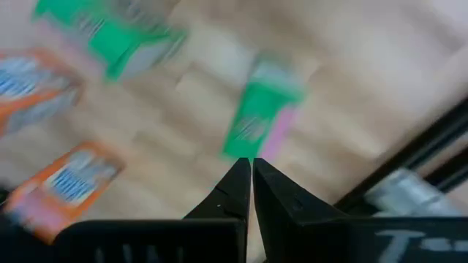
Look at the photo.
- what in-plane offset gets the end effector aligned with the orange cereal box at 46,204 in the wrist cam view
- Left by 22.5 cm; down by 12.1 cm.
- How far away does the orange cereal box at 46,204 sit from the point where this was shot?
- Approx. 27.0 cm.
